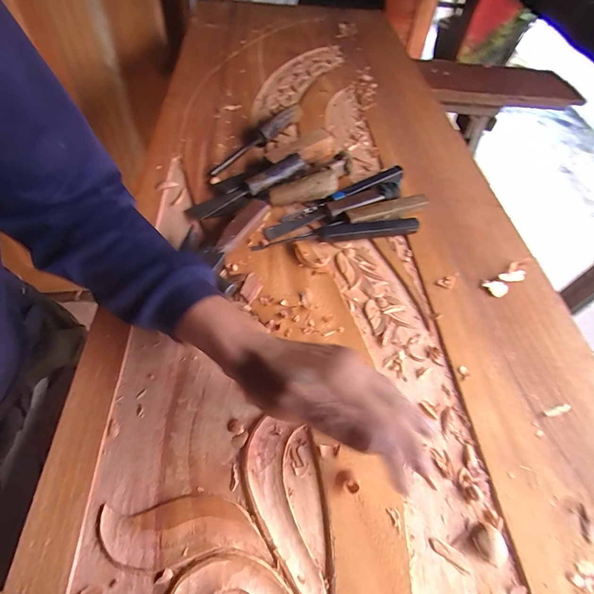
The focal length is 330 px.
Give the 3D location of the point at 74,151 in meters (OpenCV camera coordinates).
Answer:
(-0.190, -0.124, 0.284)

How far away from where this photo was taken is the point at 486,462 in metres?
0.324

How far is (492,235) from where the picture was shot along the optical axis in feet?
1.686

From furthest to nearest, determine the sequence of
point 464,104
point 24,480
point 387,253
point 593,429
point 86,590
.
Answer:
point 464,104 → point 387,253 → point 593,429 → point 24,480 → point 86,590

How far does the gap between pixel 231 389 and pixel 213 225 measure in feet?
0.808

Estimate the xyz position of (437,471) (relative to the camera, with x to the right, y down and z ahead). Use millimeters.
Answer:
(134, 167, 318)

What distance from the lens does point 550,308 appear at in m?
0.436

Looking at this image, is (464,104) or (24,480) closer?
(24,480)

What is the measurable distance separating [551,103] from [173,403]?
3.690 ft

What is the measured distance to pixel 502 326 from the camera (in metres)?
0.416

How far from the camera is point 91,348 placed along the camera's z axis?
0.358 metres

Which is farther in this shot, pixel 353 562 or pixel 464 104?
pixel 464 104

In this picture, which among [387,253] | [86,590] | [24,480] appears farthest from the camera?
[387,253]

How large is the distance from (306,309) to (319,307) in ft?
0.056

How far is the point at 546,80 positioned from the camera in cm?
83.8

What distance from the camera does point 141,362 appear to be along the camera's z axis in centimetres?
36.0

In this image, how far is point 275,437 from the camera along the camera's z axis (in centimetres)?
32.5

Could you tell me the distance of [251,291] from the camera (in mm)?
407

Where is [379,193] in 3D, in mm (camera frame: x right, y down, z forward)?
(126, -158, 508)

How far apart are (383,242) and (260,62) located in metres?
0.589

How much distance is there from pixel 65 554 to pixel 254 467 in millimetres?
157

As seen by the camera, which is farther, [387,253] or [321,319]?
[387,253]

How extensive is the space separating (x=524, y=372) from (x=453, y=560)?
21.1cm
